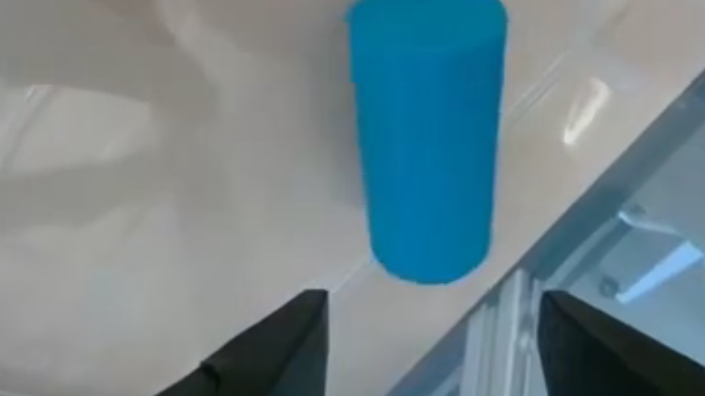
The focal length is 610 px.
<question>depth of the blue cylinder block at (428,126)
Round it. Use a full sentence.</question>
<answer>The camera is separated from the blue cylinder block at (428,126) by 13 centimeters.</answer>
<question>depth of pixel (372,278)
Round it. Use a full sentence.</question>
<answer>The camera is separated from pixel (372,278) by 20 centimeters.</answer>
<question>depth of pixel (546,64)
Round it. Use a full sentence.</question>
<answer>The camera is separated from pixel (546,64) by 17 centimeters.</answer>
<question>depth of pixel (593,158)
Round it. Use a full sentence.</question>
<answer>The camera is separated from pixel (593,158) by 21 centimeters.</answer>
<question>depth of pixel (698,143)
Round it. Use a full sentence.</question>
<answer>The camera is separated from pixel (698,143) by 23 centimeters.</answer>
